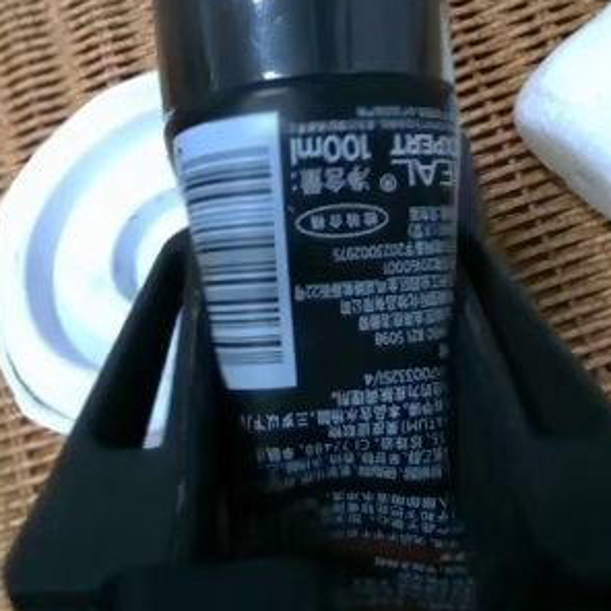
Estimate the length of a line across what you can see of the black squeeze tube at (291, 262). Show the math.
Real size ≈ 3.6 cm
Opposite edges: (202, 272), (454, 245)
Apparent size = √((454 - 202)² + (272 - 245)²) = 253 px
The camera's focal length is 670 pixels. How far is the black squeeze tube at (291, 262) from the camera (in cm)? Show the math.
Distance from the camera = focal length · real size / apparent size = 670 · 3.6 / 253 = 9.5 cm
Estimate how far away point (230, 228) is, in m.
0.092
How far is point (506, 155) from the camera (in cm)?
20.4
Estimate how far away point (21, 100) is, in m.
0.236
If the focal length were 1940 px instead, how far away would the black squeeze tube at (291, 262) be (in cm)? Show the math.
Distance from the camera = focal length · real size / apparent size = 1940 · 3.6 / 253 = 27.6 cm
